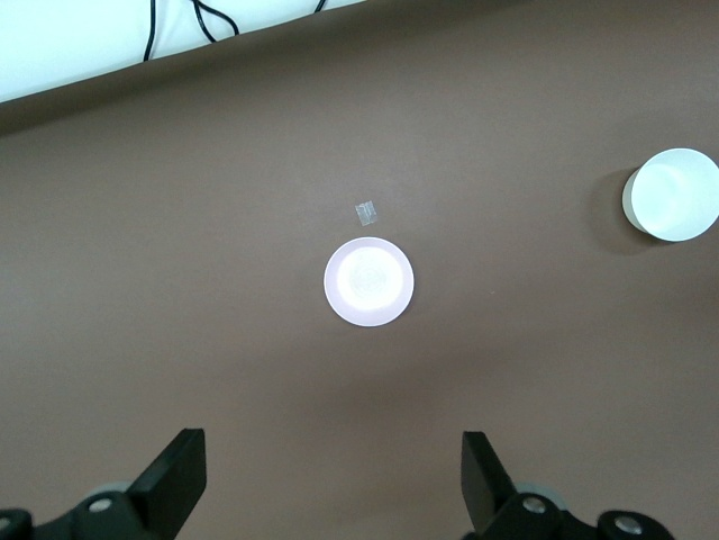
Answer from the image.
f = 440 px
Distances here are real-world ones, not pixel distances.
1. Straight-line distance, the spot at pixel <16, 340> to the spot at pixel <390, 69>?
Best guess: 67.5 cm.
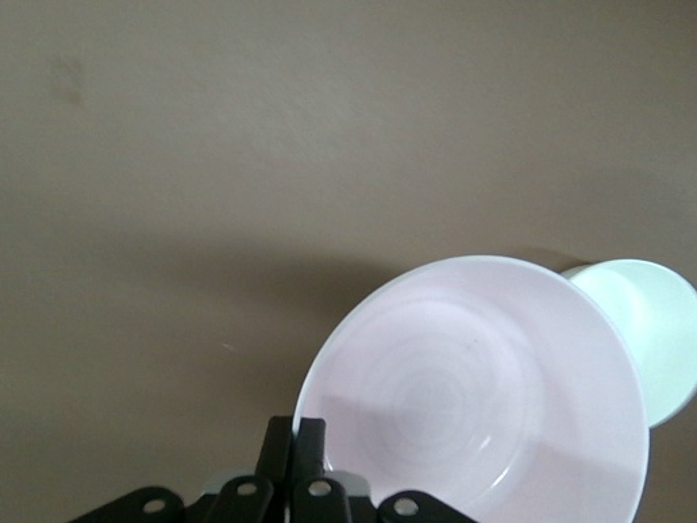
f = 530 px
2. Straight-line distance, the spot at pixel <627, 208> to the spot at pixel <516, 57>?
Best guess: 13.3 cm.
